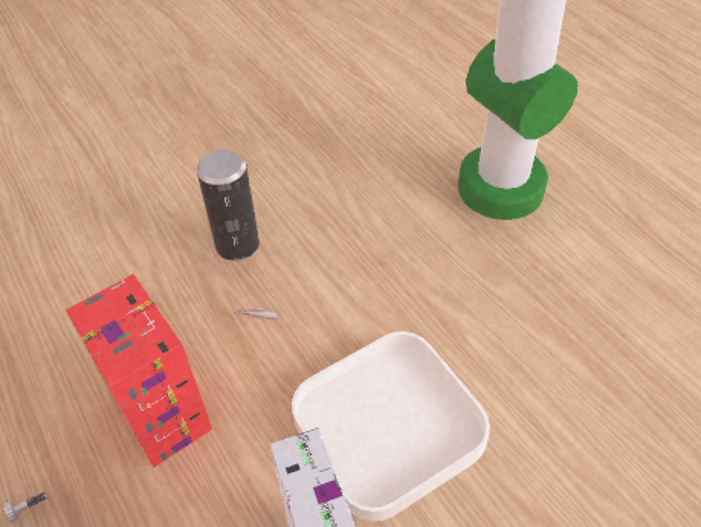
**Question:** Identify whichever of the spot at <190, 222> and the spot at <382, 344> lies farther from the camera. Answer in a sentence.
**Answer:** That's the spot at <190, 222>.

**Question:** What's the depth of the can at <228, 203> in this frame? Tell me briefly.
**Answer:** Approximately 0.754 m.

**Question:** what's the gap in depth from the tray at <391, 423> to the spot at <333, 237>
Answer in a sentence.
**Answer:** It's 0.155 m farther away.

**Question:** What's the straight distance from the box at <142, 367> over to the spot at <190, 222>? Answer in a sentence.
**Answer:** It comes to 0.335 m.

